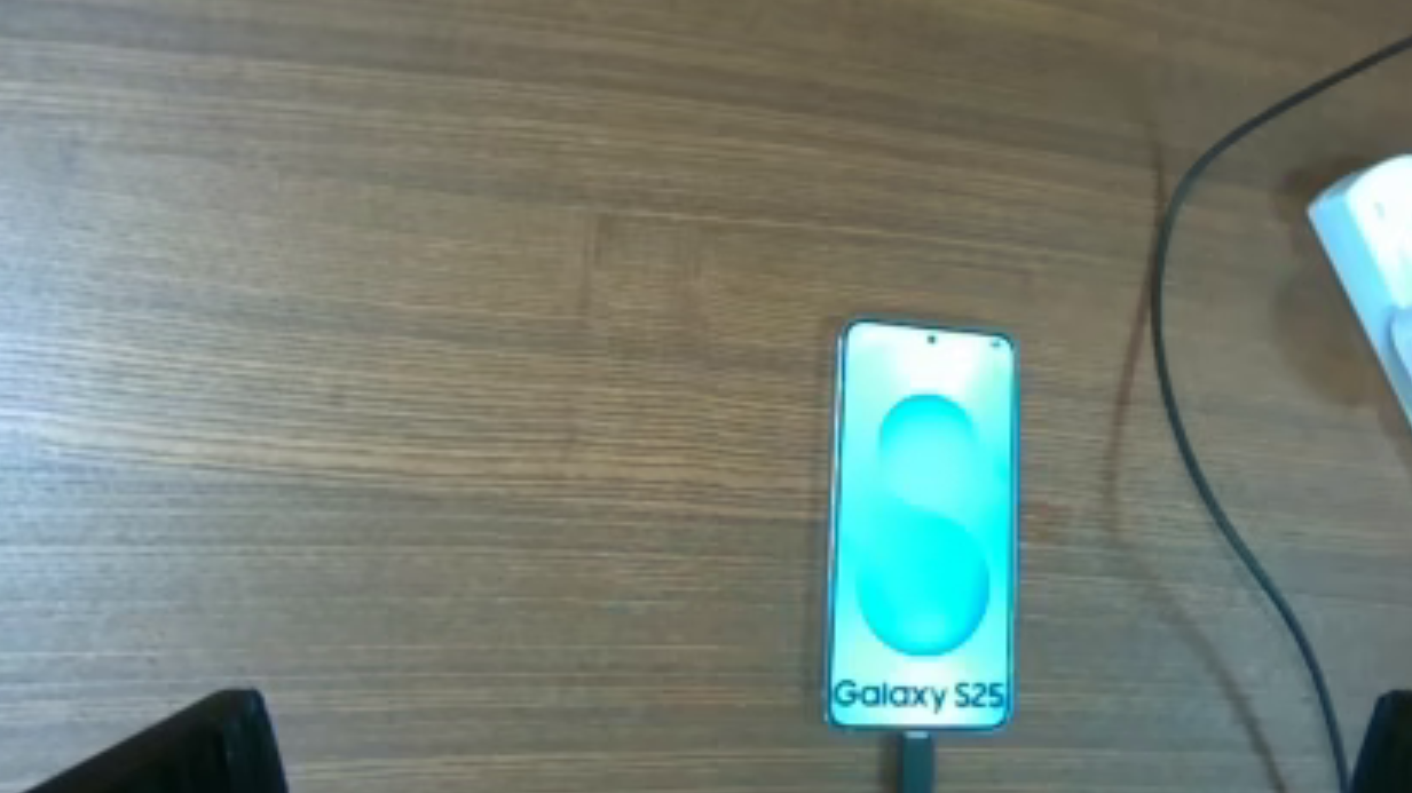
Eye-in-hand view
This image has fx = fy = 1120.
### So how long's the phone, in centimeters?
14.5 centimetres.

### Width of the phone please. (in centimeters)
7.0 centimetres.

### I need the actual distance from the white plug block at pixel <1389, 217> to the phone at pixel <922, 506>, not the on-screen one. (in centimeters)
24.4 centimetres.

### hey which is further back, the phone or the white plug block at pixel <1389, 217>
The white plug block.

